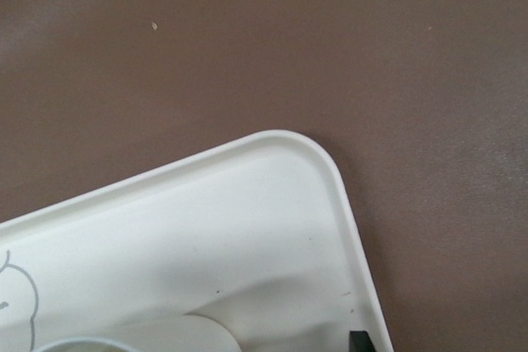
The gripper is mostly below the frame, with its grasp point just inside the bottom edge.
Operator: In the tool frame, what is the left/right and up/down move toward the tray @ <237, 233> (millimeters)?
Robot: 13 millimeters to the left, 42 millimeters up
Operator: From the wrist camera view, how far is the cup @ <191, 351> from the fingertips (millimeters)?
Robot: About 29 millimeters
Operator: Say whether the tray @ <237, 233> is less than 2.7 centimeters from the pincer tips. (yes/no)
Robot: No
